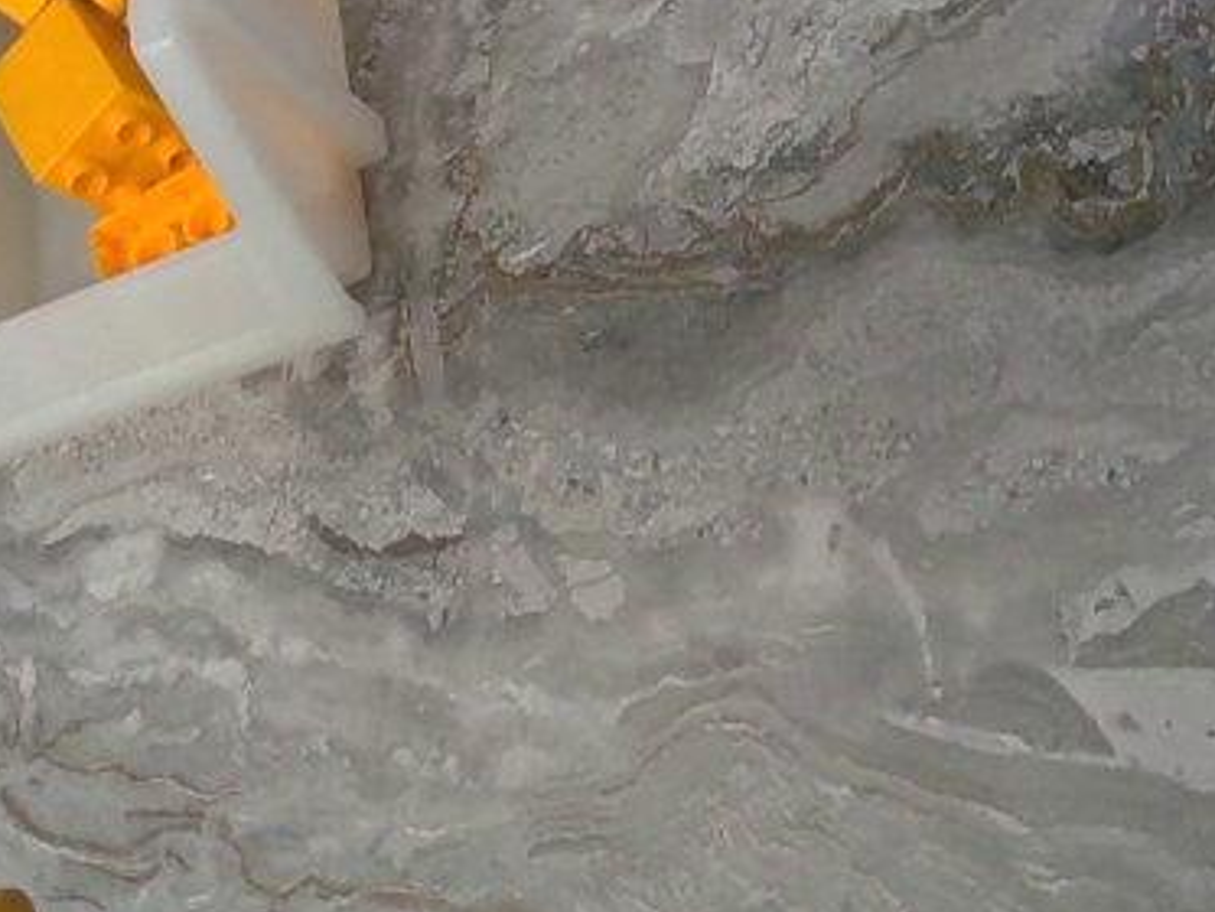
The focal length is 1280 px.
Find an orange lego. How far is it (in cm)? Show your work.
Position in the image: (83, 115)
Endpoints: (32, 21), (132, 201)
Size in the image = √((132 - 32)² + (201 - 21)²) = 206 px
Real size ≈ 4.9 cm
Distance = focal length × real size / size in the image = 1280 × 4.9 / 206 = 30.4 cm
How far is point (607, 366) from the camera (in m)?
0.27
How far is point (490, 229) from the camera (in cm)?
28.5
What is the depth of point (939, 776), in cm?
22.3
